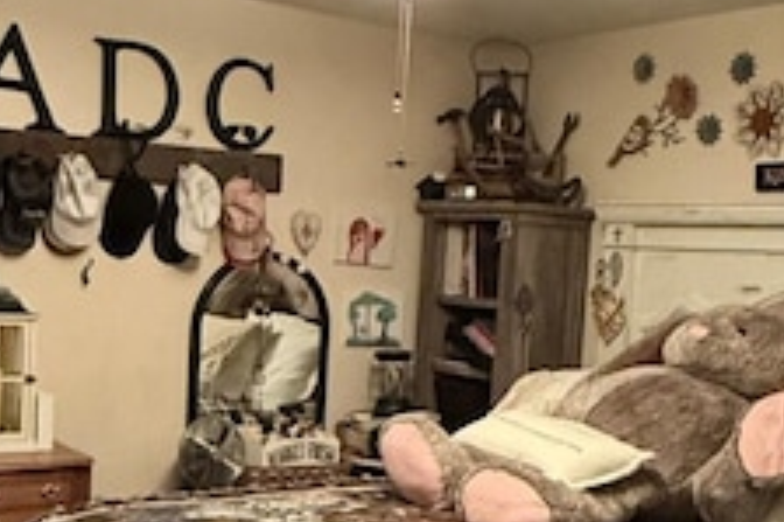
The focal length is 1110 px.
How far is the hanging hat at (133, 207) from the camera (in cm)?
376.4
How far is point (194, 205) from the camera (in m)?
3.904
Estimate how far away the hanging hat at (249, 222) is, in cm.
401.6
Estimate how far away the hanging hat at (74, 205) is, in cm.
363.1
